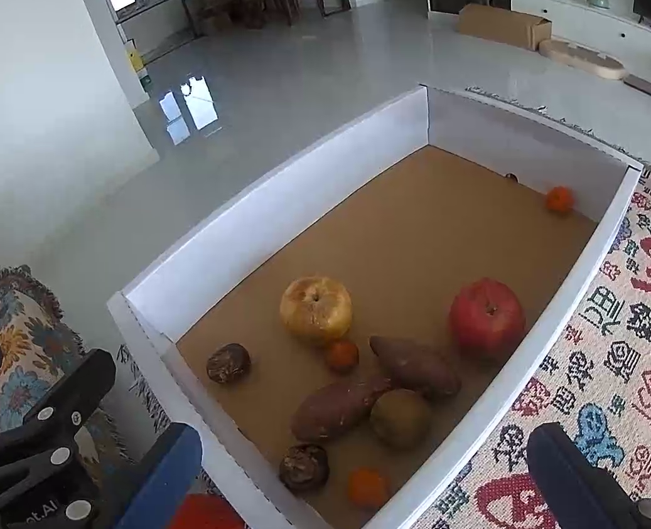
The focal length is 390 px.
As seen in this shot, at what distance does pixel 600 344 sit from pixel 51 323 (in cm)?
109.2

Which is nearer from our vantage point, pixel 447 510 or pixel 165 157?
pixel 447 510

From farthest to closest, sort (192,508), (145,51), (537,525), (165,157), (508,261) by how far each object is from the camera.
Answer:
(145,51) → (165,157) → (508,261) → (192,508) → (537,525)

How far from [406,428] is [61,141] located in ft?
6.22

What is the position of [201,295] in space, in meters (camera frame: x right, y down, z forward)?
(-0.133, 0.031, 0.397)

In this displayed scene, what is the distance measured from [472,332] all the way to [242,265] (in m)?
0.25

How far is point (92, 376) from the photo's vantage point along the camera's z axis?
126 mm

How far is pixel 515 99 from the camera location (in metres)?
1.63

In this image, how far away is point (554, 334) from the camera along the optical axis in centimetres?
21.6

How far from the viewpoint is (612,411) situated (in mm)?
247

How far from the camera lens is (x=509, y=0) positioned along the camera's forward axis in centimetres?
216.0

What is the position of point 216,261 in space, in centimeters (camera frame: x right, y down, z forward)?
(-11.3, -0.4, 39.1)

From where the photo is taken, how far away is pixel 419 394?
10.80 inches

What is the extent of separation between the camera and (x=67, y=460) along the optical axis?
83 millimetres

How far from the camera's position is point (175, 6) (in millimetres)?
4089

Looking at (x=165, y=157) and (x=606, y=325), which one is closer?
(x=606, y=325)

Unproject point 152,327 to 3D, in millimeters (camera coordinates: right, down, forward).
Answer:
(-175, 58, 358)

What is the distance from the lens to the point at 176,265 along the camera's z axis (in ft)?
1.16

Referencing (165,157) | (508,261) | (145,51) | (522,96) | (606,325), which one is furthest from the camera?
(145,51)

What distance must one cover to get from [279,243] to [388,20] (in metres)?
3.30

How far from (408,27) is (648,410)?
3208mm

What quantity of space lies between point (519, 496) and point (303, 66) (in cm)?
261.3

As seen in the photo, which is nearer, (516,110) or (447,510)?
(447,510)
